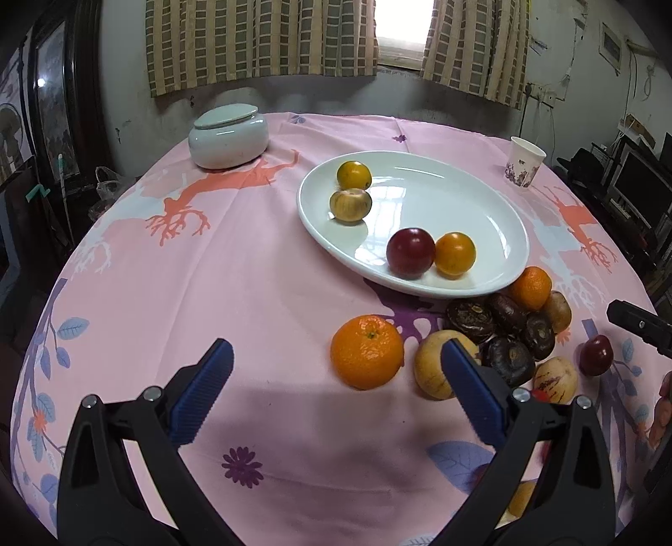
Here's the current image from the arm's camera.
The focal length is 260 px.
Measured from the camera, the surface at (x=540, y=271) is 18.2 cm away.
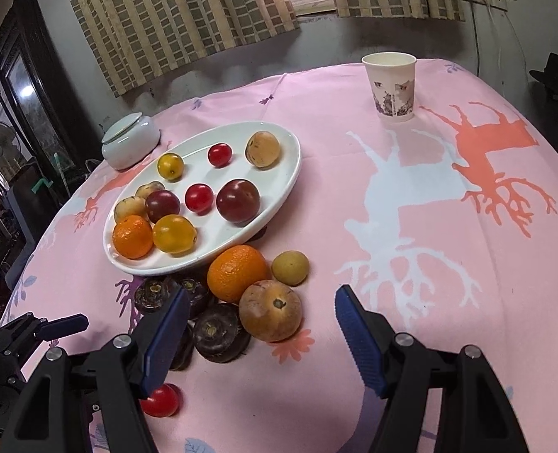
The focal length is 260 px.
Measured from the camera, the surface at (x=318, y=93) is 40.4 cm away.
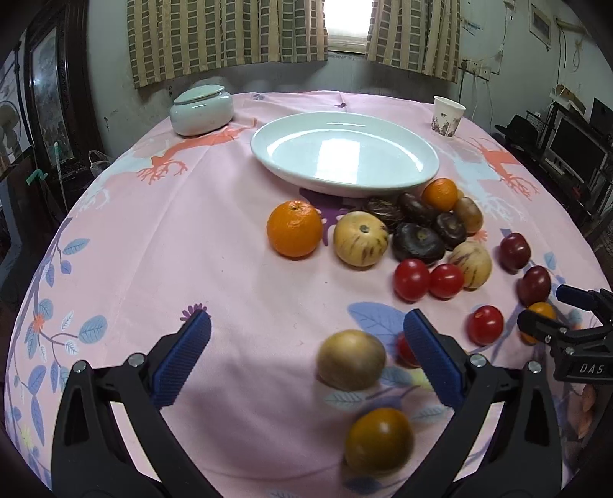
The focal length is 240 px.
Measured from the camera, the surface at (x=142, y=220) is 22.6 cm away.
